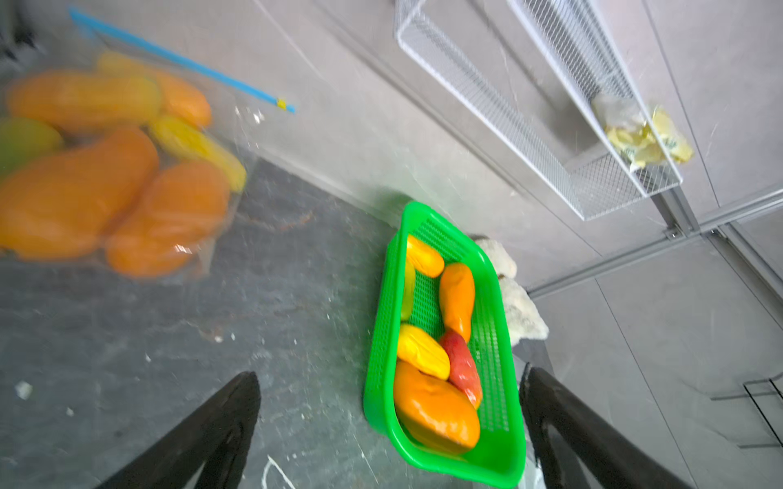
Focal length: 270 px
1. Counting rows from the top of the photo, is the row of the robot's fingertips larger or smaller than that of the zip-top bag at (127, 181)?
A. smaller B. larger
B.
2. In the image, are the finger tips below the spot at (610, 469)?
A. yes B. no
B.
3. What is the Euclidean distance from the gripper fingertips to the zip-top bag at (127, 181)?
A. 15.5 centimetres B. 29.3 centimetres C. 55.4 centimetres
B.
